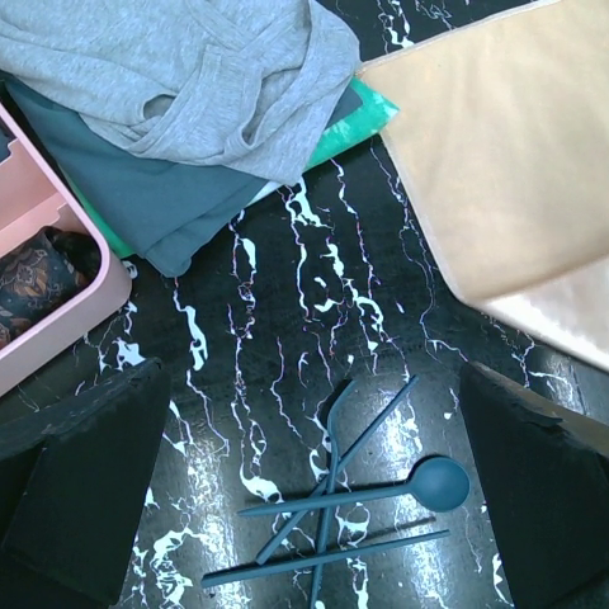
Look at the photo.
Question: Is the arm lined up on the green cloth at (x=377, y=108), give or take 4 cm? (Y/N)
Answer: N

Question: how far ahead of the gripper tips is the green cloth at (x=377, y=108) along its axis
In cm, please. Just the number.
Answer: 31.0

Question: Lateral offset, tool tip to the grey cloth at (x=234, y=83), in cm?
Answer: 6.9 left

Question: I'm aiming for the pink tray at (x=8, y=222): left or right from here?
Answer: left

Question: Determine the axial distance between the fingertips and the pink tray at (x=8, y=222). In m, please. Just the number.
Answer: 0.227

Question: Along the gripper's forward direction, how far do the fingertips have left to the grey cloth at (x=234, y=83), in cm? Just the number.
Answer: 29.5

